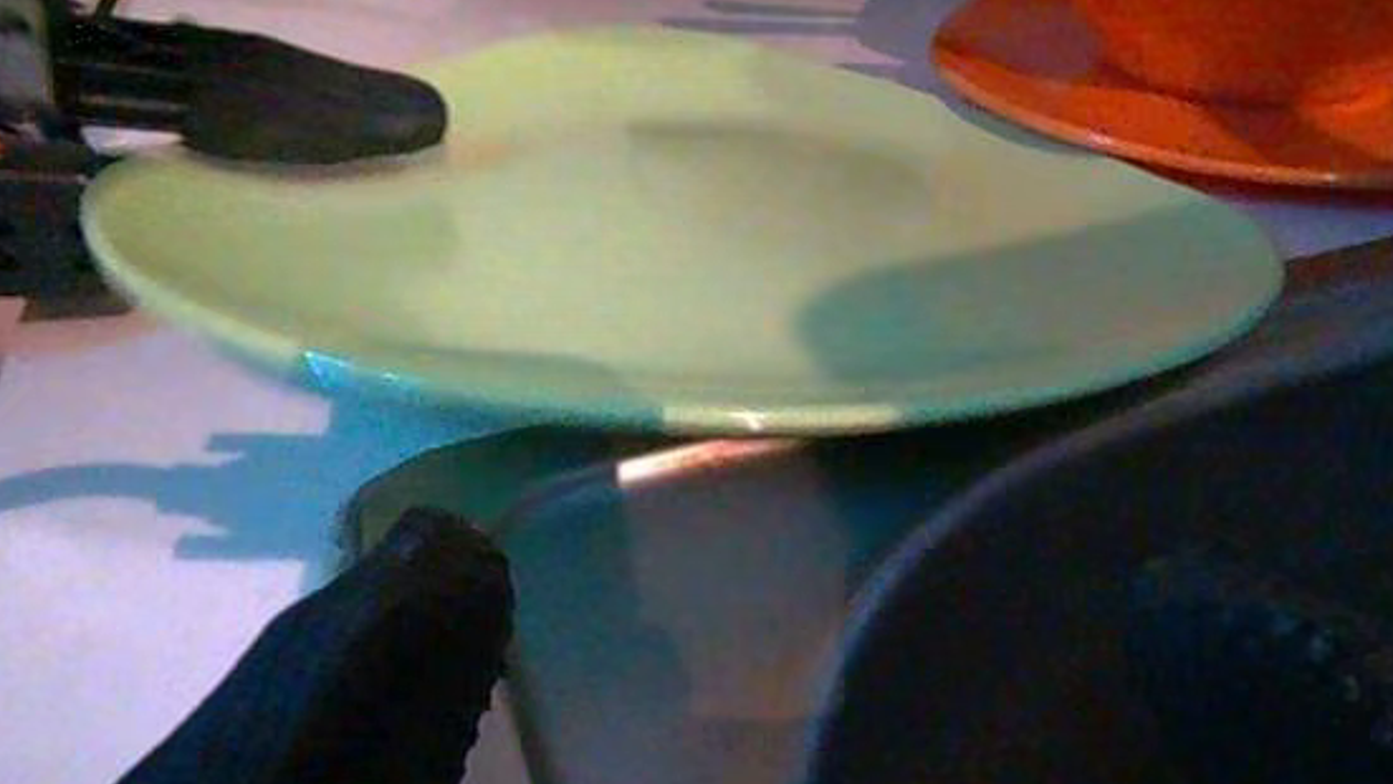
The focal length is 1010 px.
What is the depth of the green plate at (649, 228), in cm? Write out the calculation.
True size ≈ 24.8 cm
Edge pixels: (96, 178), (1277, 285)
Apparent size = sqrt((1277 - 96)^2 + (285 - 178)^2) = 1186 px
Depth = focal length * true size / apparent size = 1010 * 24.8 / 1186 = 21.1 cm
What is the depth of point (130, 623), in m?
0.16
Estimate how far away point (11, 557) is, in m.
0.17
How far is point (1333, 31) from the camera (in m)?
0.27
